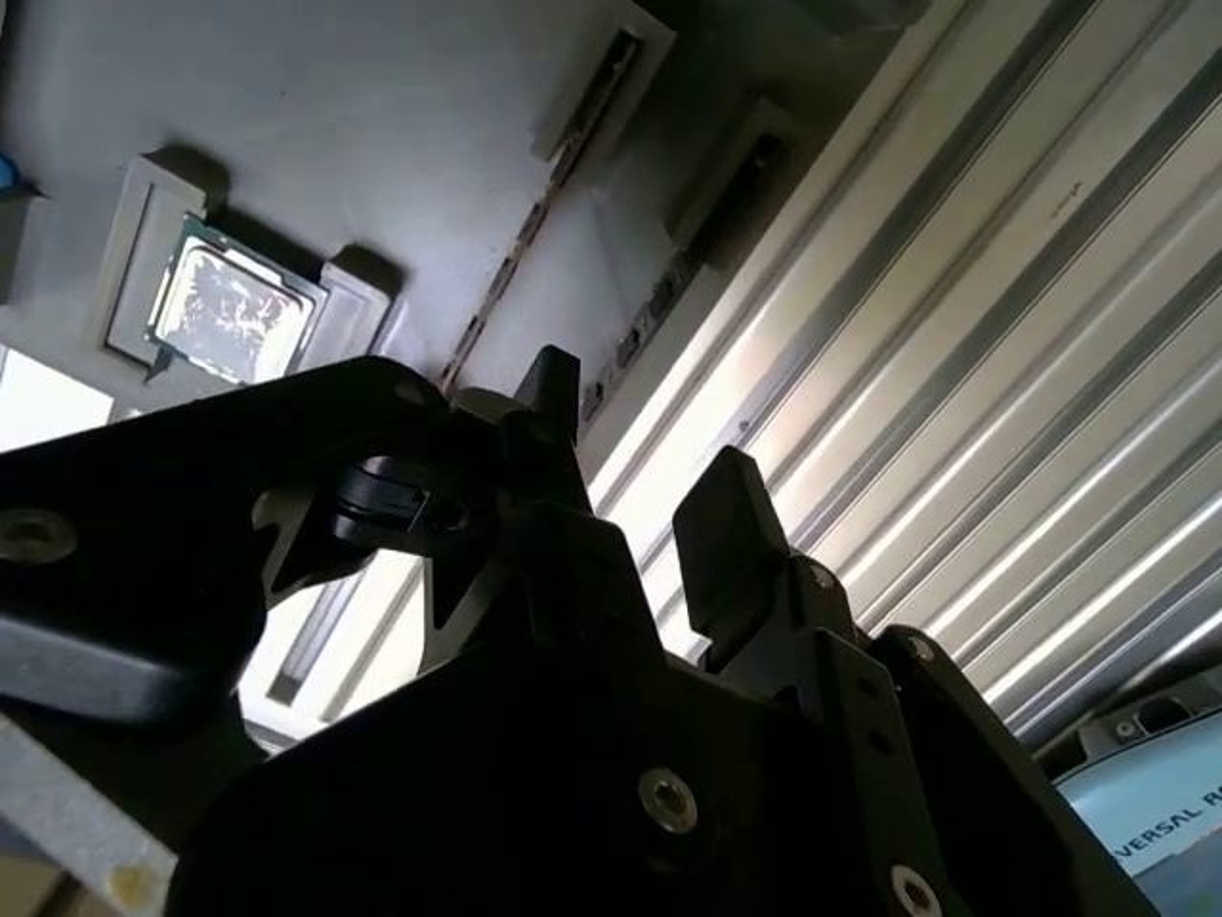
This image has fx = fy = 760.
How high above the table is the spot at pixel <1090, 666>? About 0 millimeters
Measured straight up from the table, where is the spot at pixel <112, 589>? About 150 millimeters
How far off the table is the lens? About 201 millimeters
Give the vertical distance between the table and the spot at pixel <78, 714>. About 157 millimeters
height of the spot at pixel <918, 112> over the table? About 0 millimeters
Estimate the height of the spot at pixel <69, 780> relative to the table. About 161 millimeters
